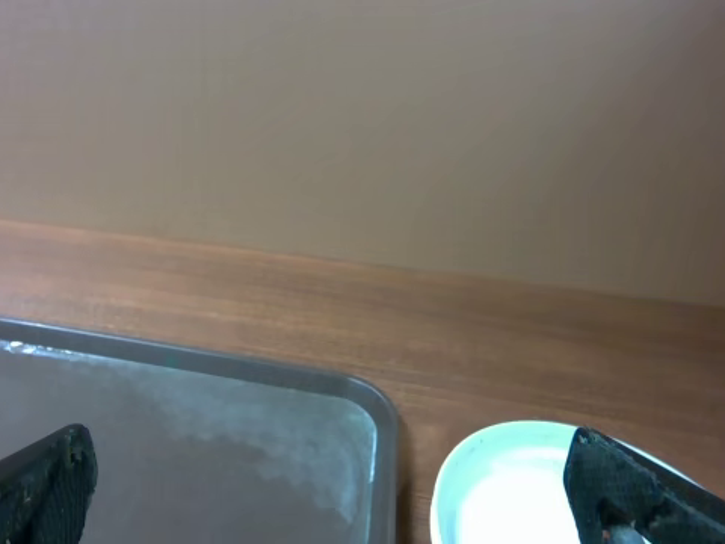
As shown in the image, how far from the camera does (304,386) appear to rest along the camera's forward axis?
0.390m

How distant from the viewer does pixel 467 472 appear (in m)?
0.317

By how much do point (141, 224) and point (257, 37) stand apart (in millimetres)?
282

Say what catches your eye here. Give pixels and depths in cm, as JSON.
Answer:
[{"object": "round white plate", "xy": [502, 491], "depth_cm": 31.9}]

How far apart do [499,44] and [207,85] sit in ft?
1.054

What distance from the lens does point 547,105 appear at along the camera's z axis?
1.780 ft

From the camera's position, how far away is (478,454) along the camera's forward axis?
12.83 inches

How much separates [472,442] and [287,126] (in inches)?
15.76

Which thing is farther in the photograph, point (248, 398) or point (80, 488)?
point (248, 398)

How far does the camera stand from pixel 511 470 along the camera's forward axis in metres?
0.332

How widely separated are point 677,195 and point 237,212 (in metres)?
0.519

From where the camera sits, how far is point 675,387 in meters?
0.469

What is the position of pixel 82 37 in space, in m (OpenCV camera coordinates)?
(-0.317, -0.266, 0.529)

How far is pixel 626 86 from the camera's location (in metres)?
0.531

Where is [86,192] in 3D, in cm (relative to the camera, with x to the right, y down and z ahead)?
(-35.8, -10.3, 61.1)

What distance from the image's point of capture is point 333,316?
1.659 feet

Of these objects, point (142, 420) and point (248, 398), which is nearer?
point (142, 420)

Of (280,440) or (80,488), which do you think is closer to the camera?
(80,488)
